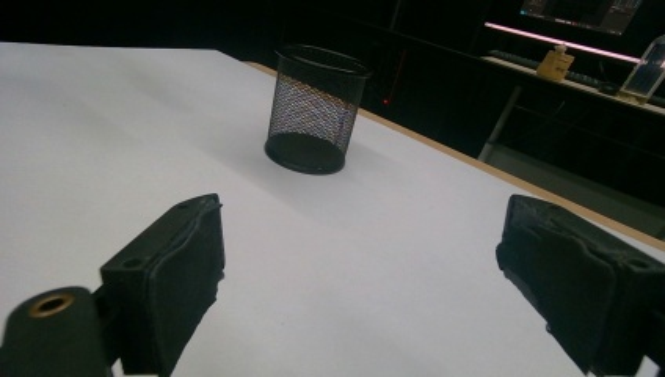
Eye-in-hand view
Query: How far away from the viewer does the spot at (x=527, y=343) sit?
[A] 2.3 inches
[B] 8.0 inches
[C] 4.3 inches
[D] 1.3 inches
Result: [B] 8.0 inches
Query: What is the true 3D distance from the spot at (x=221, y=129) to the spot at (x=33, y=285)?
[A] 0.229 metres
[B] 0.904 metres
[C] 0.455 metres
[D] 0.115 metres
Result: [A] 0.229 metres
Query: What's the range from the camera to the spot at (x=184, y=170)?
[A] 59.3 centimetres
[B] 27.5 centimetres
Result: [B] 27.5 centimetres
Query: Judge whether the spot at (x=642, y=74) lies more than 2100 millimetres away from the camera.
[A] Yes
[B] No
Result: [B] No
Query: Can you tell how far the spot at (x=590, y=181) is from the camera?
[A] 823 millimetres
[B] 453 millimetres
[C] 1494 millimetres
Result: [C] 1494 millimetres
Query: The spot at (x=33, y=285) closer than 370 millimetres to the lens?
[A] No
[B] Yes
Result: [B] Yes
